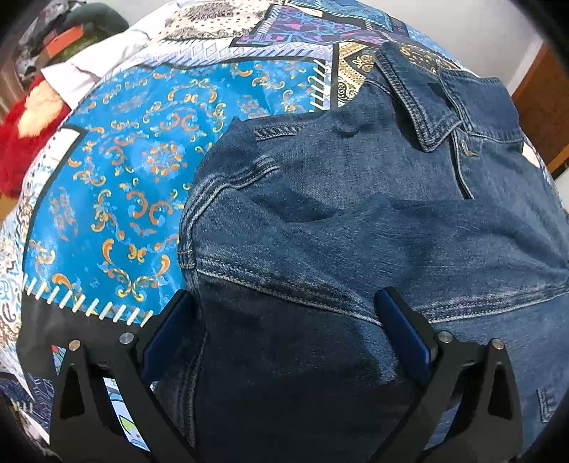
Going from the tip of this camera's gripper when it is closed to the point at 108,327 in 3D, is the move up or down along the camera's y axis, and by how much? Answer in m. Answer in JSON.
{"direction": "down", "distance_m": 0.029}

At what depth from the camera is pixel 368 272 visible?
0.103 meters

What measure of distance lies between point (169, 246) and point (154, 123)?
4.46 inches

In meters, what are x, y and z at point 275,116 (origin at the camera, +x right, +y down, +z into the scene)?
(-0.008, -0.095, 0.168)

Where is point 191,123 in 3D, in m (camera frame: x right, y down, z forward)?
(-0.083, -0.094, 0.166)

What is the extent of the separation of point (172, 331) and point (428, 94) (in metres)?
0.237

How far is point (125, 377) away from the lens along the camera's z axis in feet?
0.137

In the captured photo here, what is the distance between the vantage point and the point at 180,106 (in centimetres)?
16.7

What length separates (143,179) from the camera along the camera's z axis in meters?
0.138

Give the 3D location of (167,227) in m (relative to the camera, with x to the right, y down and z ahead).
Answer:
(-0.087, -0.001, 0.146)

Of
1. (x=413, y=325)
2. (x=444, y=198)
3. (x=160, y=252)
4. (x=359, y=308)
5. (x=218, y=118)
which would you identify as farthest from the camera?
(x=218, y=118)

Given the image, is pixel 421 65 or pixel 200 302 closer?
pixel 200 302

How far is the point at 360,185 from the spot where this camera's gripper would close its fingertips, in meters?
0.081

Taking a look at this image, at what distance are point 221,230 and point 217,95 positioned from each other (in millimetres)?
150

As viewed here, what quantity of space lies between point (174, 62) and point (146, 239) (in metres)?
0.207

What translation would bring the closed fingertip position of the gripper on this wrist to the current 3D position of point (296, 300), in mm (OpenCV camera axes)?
(6, -2, -34)

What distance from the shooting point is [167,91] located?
0.546 feet

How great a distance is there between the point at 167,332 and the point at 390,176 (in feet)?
0.510

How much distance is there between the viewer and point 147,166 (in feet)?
0.466

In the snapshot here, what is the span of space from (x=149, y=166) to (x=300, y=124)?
0.409 feet

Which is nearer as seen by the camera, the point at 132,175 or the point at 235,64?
the point at 132,175

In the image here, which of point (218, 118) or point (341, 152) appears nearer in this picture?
point (341, 152)

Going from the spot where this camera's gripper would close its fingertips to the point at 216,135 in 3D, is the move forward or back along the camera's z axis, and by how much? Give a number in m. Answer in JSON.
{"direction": "forward", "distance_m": 0.042}

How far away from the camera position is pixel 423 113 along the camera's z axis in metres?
0.126

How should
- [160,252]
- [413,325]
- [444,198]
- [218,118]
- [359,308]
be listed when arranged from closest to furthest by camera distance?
[413,325]
[359,308]
[444,198]
[160,252]
[218,118]

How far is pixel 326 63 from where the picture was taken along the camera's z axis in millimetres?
170

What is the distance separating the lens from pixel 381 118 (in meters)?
0.143
